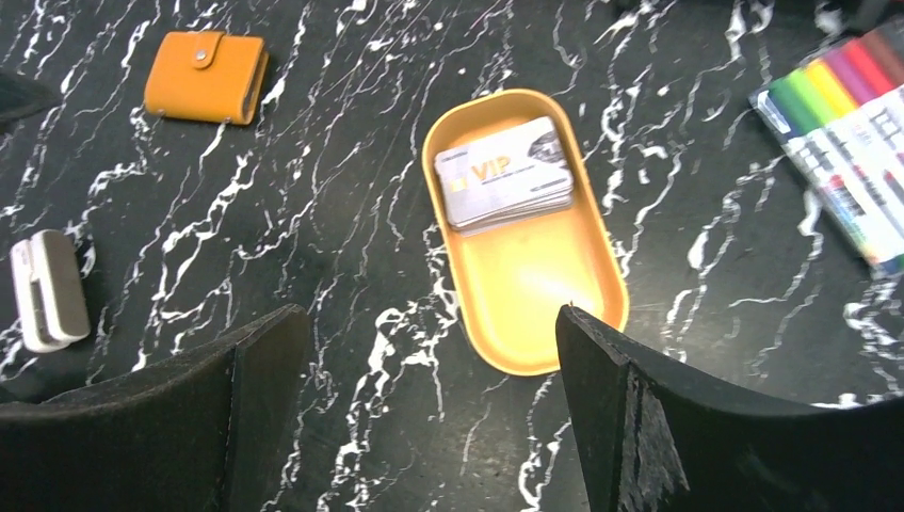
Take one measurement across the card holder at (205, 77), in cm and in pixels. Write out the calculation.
Real span ≈ 8.1 cm
Edges: (200, 120), (212, 31)
Span in pixels = √((212 − 200)² + (120 − 31)²) = 90 px
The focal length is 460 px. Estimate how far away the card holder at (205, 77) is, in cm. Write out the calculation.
Depth = focal length × real span / span in pixels = 460 × 8.1 / 90 = 41.4 cm
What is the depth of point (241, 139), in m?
0.409
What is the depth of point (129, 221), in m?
0.420
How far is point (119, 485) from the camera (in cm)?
6.4
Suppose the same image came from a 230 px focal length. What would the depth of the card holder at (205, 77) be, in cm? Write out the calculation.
Depth = focal length × real span / span in pixels = 230 × 8.1 / 90 = 20.7 cm
